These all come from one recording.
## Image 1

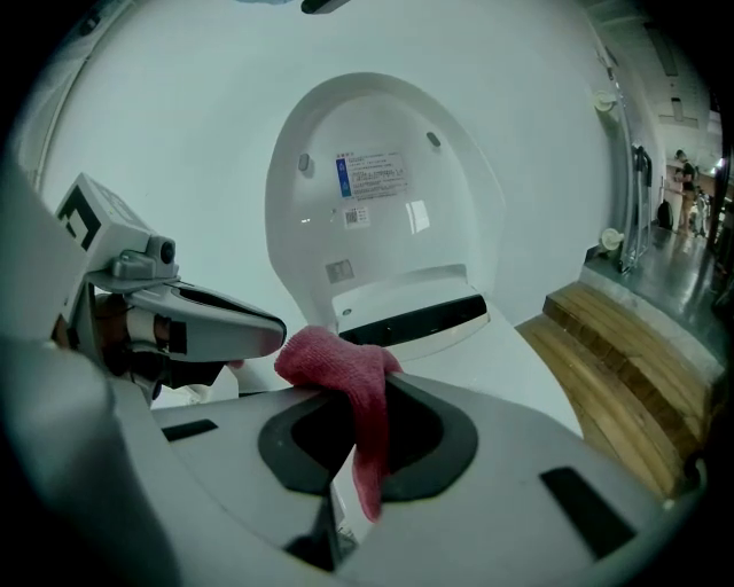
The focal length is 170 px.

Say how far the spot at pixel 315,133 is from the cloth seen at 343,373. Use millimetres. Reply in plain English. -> My estimate is 415 mm.
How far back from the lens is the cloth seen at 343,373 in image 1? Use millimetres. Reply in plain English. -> It's 74 mm away.
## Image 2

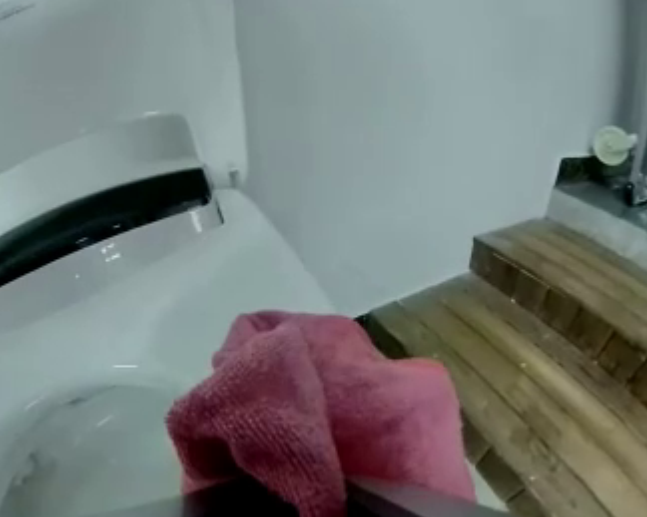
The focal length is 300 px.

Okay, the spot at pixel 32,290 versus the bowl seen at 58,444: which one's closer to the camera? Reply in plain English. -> I'd say the spot at pixel 32,290.
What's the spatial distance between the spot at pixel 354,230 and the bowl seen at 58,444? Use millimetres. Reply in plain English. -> Just about 586 mm.
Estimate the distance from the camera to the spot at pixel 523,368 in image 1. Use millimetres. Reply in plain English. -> Roughly 225 mm from the viewpoint.
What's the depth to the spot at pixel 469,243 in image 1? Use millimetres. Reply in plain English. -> About 346 mm.
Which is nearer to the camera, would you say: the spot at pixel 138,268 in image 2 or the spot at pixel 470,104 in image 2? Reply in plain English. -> the spot at pixel 138,268 in image 2
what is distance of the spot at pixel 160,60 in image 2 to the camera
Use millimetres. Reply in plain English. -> That's 262 mm.
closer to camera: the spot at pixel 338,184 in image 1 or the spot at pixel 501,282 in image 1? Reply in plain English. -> That would be the spot at pixel 338,184 in image 1.
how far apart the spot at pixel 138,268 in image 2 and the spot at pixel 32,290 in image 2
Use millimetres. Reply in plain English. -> About 92 mm apart.
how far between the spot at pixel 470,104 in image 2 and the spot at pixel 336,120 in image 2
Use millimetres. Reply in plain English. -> My estimate is 311 mm.
